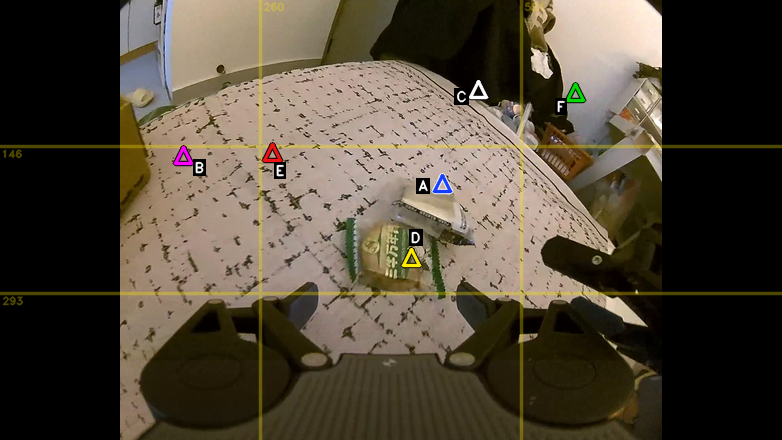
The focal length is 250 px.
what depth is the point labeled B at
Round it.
approx. 18 cm

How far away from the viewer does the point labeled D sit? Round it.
approx. 19 cm

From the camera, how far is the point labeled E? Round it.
approx. 22 cm

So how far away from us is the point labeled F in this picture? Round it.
approx. 58 cm

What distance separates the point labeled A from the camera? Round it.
approx. 27 cm

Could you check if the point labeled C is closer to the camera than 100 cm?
yes

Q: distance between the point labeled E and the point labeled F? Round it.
approx. 90 cm

